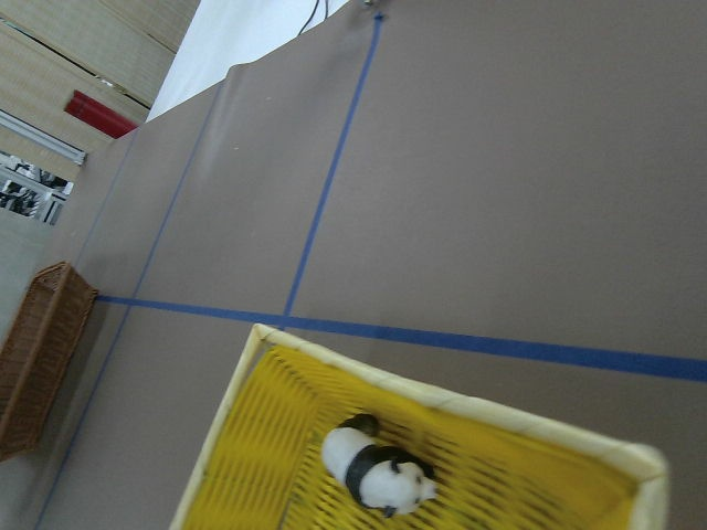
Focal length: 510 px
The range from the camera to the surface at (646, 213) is 27.9 centimeters.
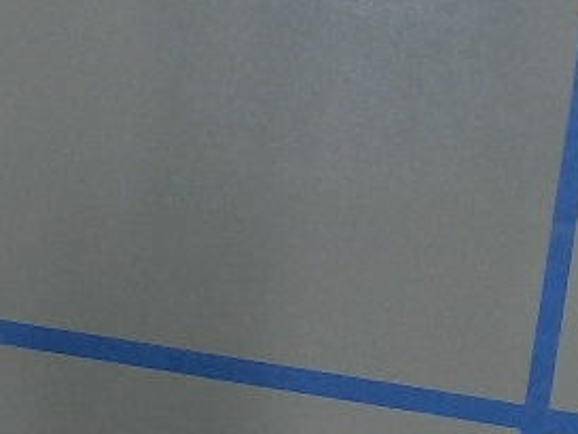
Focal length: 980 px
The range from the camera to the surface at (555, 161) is 41.4 centimeters.
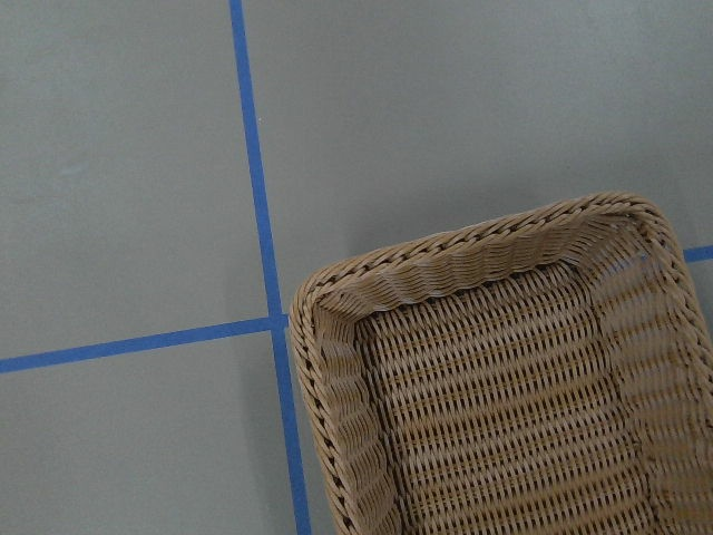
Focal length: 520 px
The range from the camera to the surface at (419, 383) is 36.1 centimeters.
